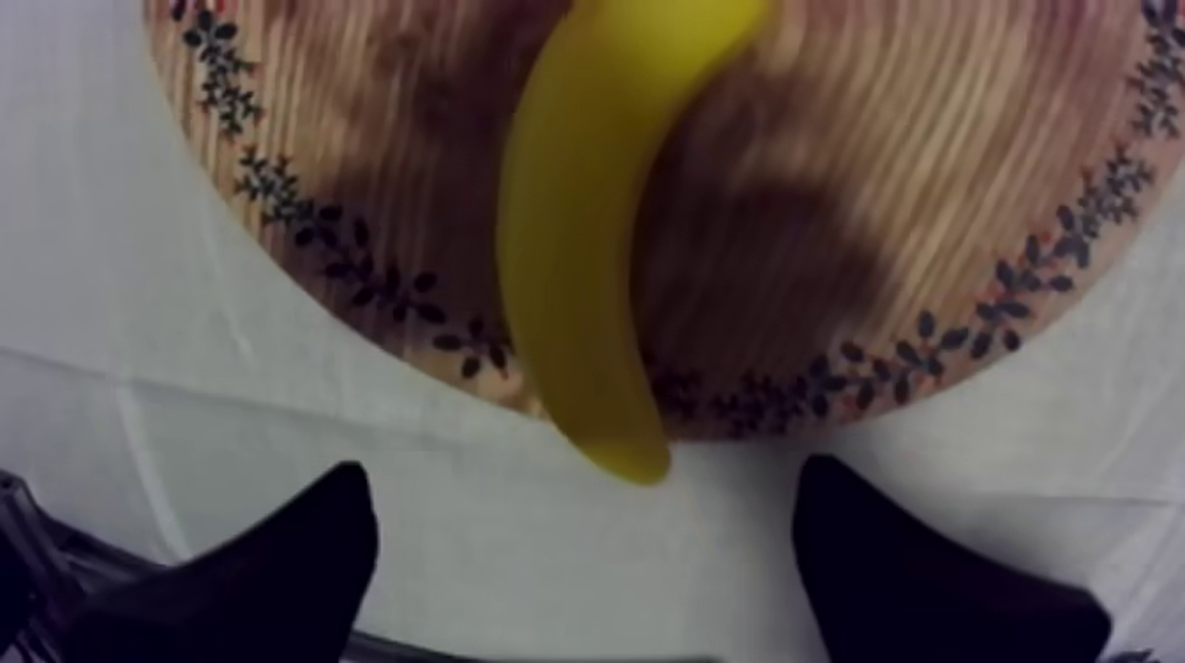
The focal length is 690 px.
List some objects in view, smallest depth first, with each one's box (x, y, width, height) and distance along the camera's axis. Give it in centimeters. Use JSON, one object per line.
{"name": "yellow banana", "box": [497, 0, 270, 483], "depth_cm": 13.2}
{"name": "round wooden plate", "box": [145, 0, 1040, 437], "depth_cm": 16.6}

